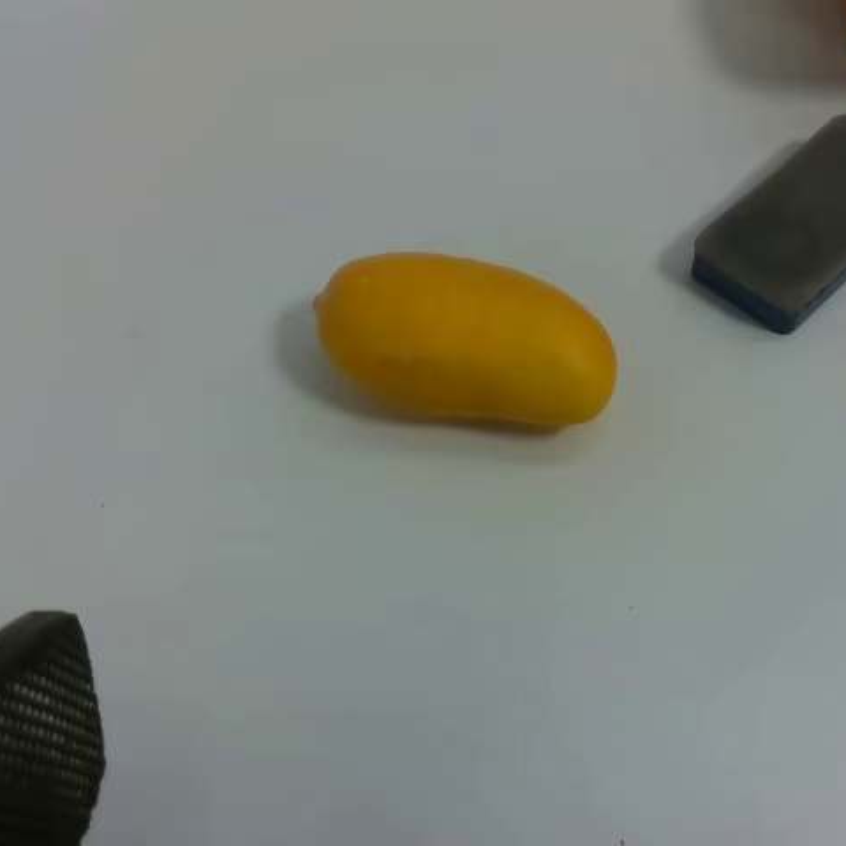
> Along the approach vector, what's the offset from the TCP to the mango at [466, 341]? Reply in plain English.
Projected onto the approach axis, the distance from the fingertips to the mango at [466, 341] comes to 0.181 m.
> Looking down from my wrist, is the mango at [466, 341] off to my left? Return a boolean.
True
